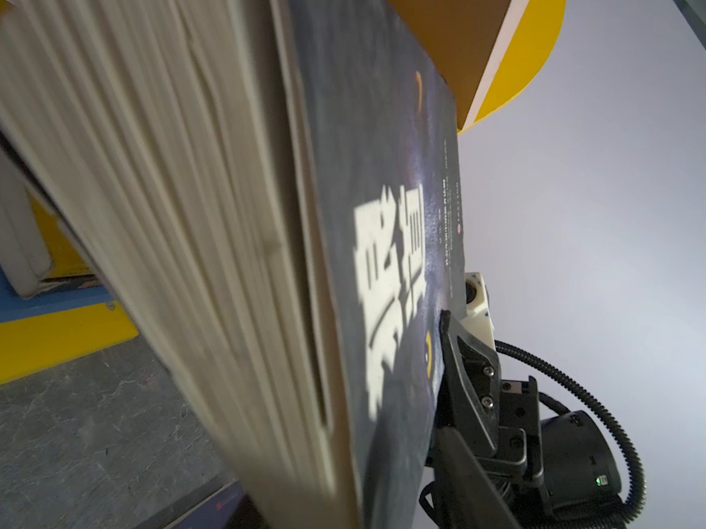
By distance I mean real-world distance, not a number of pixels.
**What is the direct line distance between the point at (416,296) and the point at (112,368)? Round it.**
35 centimeters

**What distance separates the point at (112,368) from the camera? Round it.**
35 centimeters

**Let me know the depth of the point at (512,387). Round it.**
23 centimeters

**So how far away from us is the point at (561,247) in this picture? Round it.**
64 centimeters

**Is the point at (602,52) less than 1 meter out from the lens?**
yes

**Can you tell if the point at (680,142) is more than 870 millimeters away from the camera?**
no

